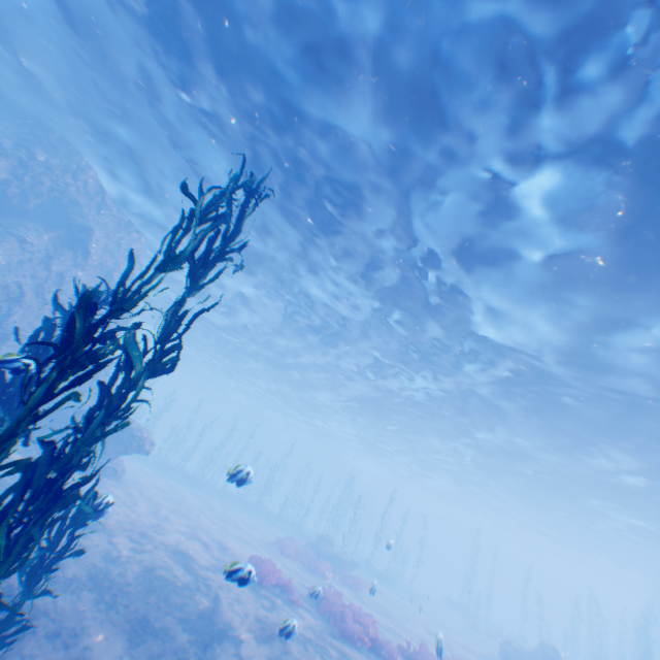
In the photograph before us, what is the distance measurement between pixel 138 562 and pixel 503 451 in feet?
85.5

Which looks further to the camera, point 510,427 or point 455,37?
point 510,427

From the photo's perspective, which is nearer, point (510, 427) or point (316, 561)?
point (316, 561)

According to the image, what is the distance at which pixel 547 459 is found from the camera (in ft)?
79.9

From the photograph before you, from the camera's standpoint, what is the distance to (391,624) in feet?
53.3

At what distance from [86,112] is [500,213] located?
55.4 ft

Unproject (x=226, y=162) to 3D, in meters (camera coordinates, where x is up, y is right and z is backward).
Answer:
(6.59, -4.08, -12.98)

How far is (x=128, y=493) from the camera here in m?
16.6

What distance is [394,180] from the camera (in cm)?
1068

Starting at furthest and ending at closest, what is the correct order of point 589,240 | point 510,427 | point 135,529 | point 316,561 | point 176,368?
point 176,368 → point 510,427 → point 316,561 → point 135,529 → point 589,240

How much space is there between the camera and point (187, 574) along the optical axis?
10.2 metres

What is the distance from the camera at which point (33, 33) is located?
11.6 meters

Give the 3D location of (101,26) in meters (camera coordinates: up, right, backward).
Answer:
(9.55, -7.18, -10.38)

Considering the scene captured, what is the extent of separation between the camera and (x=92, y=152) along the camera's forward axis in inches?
628

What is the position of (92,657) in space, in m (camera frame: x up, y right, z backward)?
(-6.03, -4.38, -6.08)

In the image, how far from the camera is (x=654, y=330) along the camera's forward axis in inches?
447

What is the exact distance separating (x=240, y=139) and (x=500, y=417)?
21.5m

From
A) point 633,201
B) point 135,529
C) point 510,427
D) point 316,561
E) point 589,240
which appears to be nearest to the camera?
point 633,201

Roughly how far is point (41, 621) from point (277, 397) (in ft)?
124

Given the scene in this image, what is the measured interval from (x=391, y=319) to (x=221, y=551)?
43.7 feet

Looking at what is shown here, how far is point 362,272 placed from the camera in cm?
1519

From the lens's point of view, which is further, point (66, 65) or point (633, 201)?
point (66, 65)

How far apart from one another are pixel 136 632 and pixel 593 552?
5800 cm
